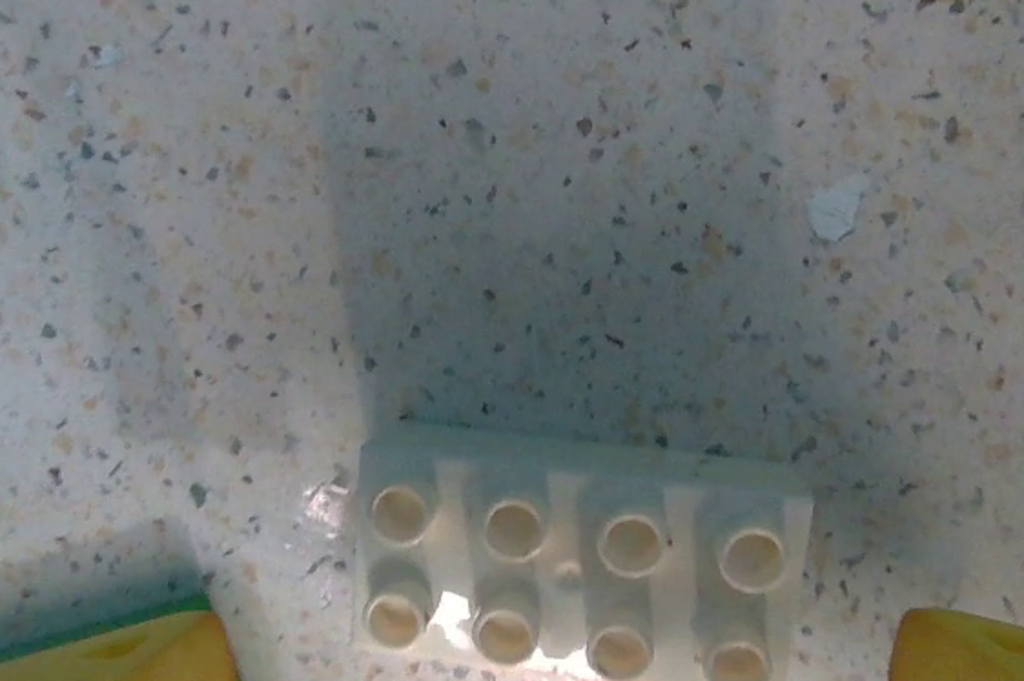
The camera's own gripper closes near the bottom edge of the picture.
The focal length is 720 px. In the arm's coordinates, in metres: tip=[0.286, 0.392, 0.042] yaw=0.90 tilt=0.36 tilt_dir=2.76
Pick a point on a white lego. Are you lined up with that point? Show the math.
White lego: pixel (583, 569)
Spot straight below the gripper: (565, 623)
Error right in the image ~ 0.002 m
Error up in the image ~ 0.008 m
Image right, in the arm's axes = (cos(yaw), sin(yaw)) = (cos(0.90), sin(0.90)) = (0.622, 0.783)
Image up, in the arm's axes = (-sin(yaw), cos(yaw)) = (-0.783, 0.622)
Move = error right * image right + error up * image up = 0.002 * (0.622, 0.783) + 0.008 * (-0.783, 0.622) = (-0.005, 0.007) m
New position = tip + move = (0.286, 0.392) + (-0.005, 0.007) = (0.281, 0.399) m
Length of the move = sqrt((-0.005)**2 + 0.007**2) = 0.009 m
Lined up (within 0.02 m)? 0.009 < 0.02, so yes
